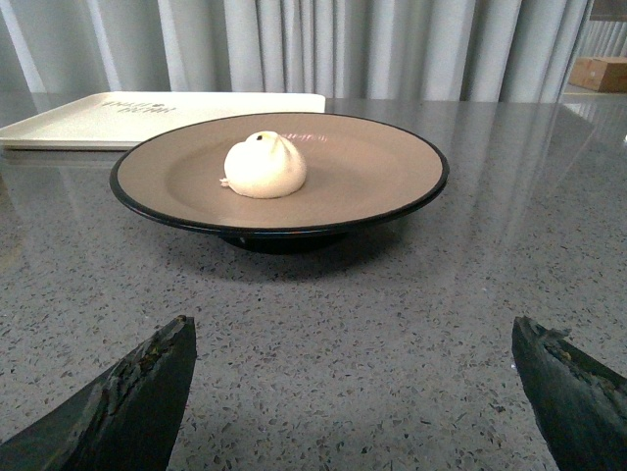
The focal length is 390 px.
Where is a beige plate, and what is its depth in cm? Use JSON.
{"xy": [373, 172], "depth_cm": 30.9}
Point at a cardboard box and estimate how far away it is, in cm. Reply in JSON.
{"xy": [603, 80], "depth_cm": 73.1}
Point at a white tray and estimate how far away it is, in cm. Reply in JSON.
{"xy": [114, 120], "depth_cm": 54.3}
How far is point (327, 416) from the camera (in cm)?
15.1
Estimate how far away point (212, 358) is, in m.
0.176
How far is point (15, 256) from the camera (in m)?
0.251
